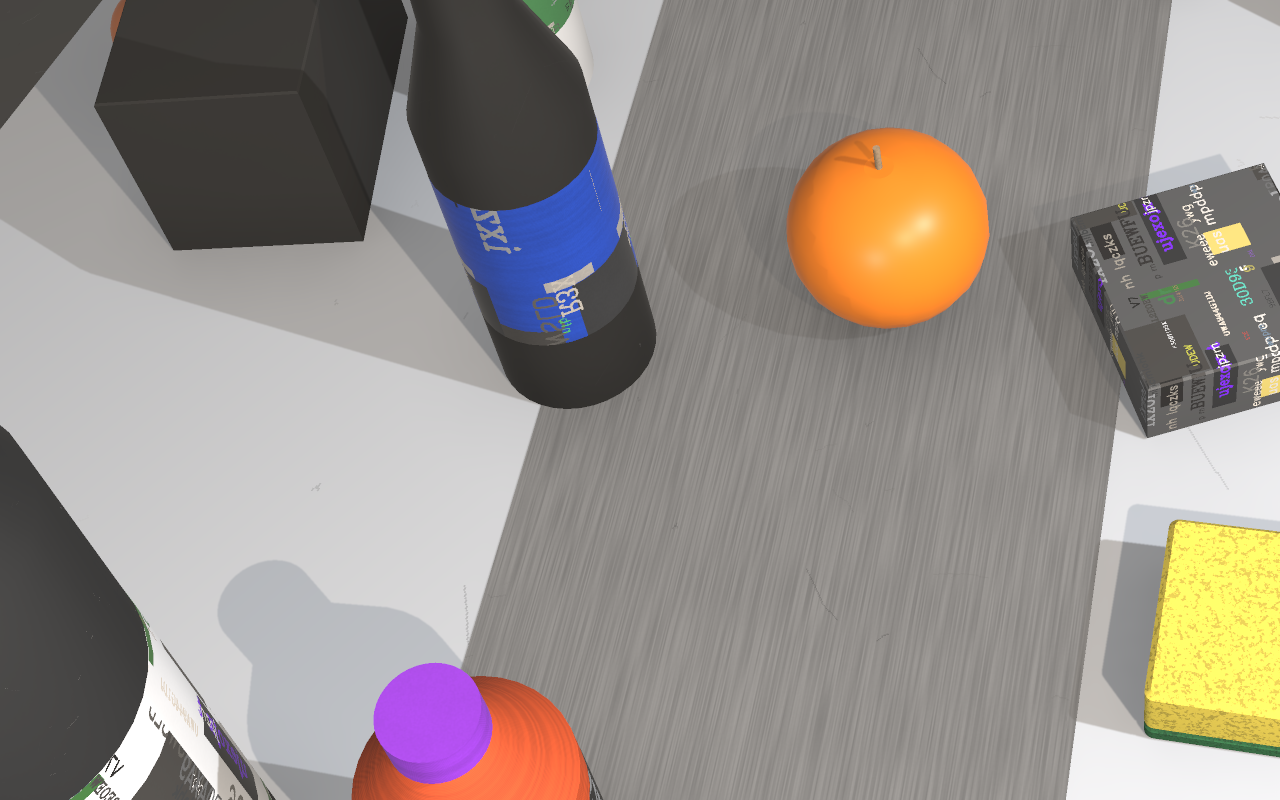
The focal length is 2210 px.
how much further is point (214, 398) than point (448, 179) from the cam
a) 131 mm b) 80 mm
a
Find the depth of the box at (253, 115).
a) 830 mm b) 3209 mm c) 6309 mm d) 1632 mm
a
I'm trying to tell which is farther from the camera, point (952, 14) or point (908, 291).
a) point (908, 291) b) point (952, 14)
b
